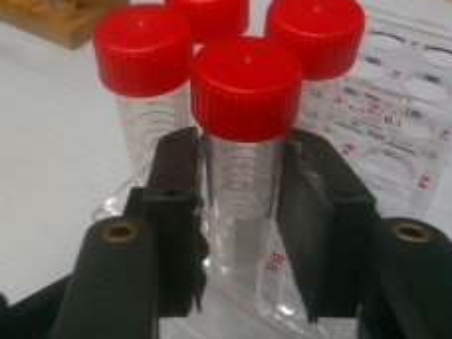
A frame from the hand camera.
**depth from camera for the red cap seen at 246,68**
67 mm.

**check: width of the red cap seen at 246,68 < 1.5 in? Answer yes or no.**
Yes.

